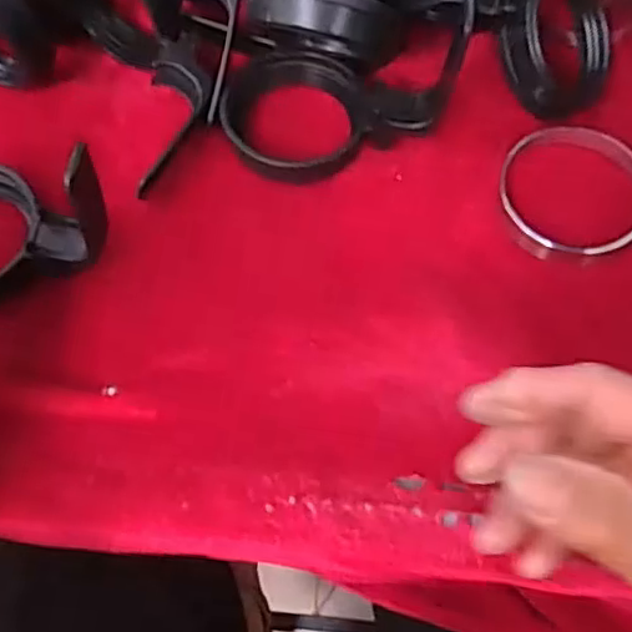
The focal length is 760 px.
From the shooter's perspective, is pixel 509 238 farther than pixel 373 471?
Yes

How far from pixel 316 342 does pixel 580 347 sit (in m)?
0.118

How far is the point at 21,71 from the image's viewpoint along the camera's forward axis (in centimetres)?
39.1

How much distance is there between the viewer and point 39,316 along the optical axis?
34.0cm

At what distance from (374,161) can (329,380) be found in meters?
0.116

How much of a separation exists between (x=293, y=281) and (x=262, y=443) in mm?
78

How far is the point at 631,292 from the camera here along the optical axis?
0.348 meters

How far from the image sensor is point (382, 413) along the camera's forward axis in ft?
1.058

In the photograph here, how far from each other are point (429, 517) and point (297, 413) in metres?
0.070

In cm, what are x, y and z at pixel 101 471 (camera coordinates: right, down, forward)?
(-8.9, 6.5, 31.7)

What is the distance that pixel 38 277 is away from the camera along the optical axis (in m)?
0.342

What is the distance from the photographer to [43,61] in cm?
39.2

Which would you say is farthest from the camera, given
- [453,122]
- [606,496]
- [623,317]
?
[453,122]

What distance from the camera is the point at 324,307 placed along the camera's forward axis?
0.346 m

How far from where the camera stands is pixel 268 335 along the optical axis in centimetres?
33.8

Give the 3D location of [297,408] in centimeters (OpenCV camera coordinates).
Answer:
(-0.8, 3.9, 32.3)

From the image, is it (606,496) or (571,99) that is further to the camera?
(571,99)

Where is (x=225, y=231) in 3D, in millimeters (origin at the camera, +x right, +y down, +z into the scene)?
(-42, -39, 357)

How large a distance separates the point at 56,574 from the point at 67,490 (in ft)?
0.251

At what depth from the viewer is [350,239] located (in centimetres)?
36.0

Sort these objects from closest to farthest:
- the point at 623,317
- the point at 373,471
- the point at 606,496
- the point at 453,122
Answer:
the point at 606,496 → the point at 373,471 → the point at 623,317 → the point at 453,122

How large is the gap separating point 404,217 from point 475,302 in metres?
0.055
